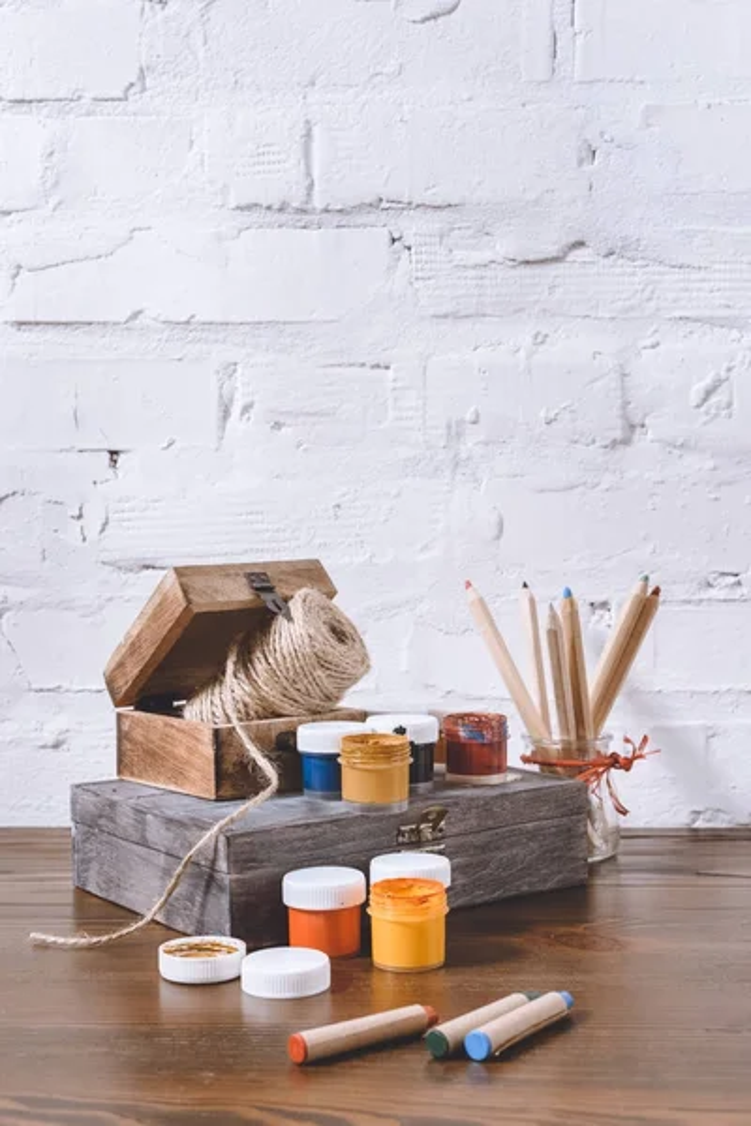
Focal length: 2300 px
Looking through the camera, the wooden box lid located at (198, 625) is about 1.21 meters away.
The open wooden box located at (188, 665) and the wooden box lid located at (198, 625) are 0.04 meters apart.
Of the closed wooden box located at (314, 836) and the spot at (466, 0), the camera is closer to the closed wooden box located at (314, 836).
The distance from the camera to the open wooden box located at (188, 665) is 1.24 meters.
